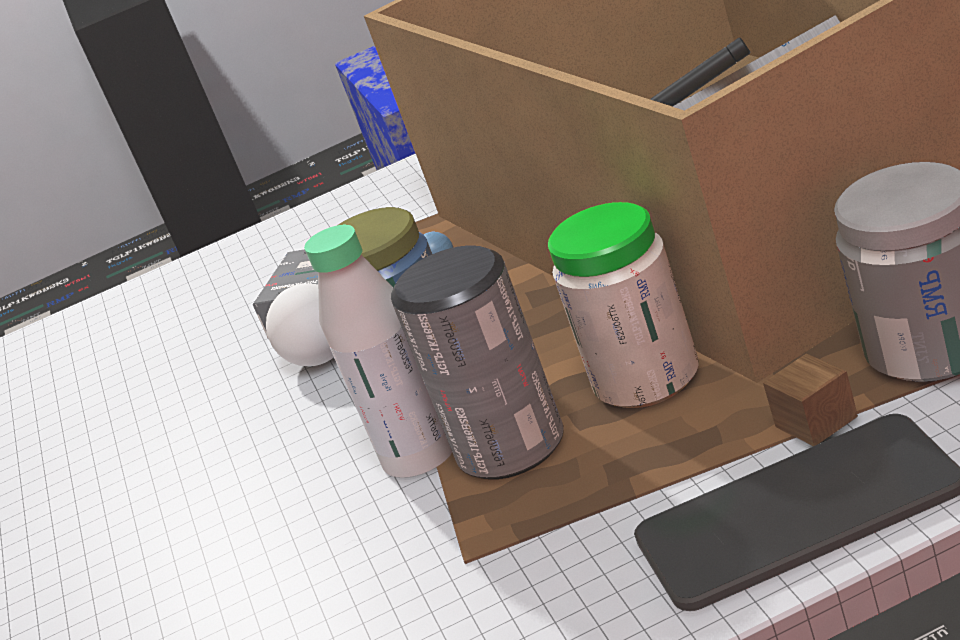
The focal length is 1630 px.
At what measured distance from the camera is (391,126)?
288.8 centimetres

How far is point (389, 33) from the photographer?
1157 mm

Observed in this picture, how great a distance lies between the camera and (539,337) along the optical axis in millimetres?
1055

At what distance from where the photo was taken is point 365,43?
3.880 m

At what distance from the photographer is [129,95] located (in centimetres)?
322.7

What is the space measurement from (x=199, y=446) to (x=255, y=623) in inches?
8.45

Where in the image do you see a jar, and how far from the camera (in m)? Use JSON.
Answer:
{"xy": [904, 268], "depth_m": 0.840}

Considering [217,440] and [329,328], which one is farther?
[217,440]

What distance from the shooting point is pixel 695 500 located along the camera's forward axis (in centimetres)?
84.7

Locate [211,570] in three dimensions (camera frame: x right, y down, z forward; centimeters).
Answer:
(-15.7, 14.6, 95.2)

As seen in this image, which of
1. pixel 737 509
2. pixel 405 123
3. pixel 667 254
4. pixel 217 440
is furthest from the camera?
pixel 405 123

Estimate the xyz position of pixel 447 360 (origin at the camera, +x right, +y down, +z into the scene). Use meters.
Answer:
(-0.018, 0.022, 0.889)

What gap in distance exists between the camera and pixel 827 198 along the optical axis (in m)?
0.916

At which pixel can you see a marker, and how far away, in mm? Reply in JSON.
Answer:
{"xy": [703, 73], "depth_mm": 1084}

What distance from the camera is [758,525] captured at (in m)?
0.814

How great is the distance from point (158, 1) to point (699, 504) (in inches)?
100.30

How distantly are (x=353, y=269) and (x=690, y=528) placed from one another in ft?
0.779

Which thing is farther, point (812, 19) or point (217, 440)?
point (812, 19)

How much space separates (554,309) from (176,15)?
280.9 centimetres
